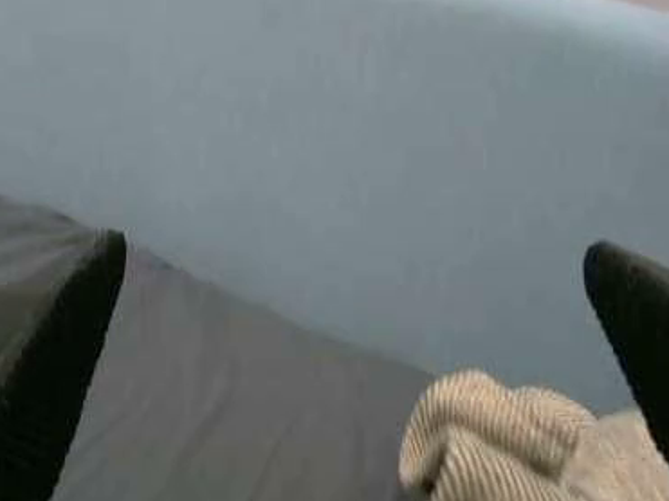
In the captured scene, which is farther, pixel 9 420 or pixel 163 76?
pixel 163 76

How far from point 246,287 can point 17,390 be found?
2.349ft

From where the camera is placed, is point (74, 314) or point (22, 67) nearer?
point (74, 314)

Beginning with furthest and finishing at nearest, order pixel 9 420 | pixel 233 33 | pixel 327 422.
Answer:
pixel 233 33
pixel 327 422
pixel 9 420

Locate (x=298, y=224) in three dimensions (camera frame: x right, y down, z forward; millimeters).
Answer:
(-48, -26, 763)

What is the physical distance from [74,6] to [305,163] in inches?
13.89

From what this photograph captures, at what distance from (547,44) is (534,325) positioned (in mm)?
248

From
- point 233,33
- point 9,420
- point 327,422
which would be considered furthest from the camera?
point 233,33

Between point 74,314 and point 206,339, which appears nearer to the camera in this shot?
point 74,314

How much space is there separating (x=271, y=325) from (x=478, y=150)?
0.292 meters

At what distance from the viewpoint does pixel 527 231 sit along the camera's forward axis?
708 mm

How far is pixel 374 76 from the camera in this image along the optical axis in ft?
2.340

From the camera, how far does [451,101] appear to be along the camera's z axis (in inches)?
27.58

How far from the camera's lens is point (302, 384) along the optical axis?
1.993ft

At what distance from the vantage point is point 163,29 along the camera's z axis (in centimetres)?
75.3

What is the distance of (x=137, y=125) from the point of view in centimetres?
78.3

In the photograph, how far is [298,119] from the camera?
0.740m

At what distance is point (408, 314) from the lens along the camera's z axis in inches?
29.73

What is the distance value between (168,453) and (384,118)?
0.404 m

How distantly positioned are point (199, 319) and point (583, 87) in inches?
18.67

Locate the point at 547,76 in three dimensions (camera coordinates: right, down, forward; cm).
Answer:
(23.9, -14.8, 67.6)

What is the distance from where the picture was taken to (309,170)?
2.454 ft

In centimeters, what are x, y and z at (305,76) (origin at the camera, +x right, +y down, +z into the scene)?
(-3.7, -16.2, 72.9)
